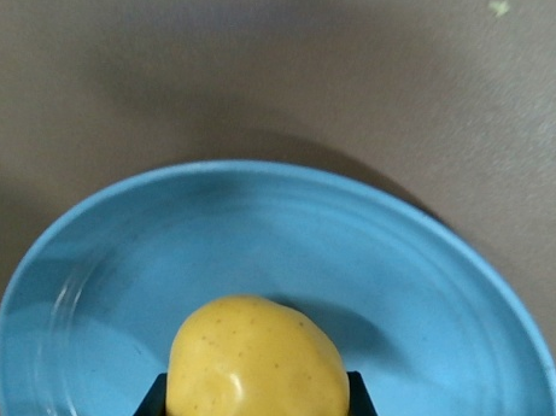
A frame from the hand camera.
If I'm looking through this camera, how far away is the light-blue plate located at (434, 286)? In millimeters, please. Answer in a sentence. Along the camera's viewing axis, the light-blue plate located at (434, 286) is 146 millimeters out.
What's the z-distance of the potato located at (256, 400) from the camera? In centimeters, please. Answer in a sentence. The estimated depth of the potato located at (256, 400) from the camera is 12.5 centimeters.
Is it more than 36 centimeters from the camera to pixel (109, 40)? Nope
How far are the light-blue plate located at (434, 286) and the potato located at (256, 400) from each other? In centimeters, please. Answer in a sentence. As the crow flies, the light-blue plate located at (434, 286) to the potato located at (256, 400) is 6.6 centimeters.
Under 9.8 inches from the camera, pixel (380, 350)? Yep
